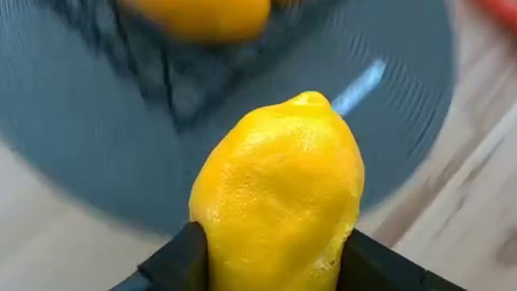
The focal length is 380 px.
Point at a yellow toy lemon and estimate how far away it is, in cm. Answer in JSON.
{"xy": [280, 214], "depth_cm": 9.5}
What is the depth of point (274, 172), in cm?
9.6
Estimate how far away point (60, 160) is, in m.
0.219
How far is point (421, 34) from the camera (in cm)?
30.1
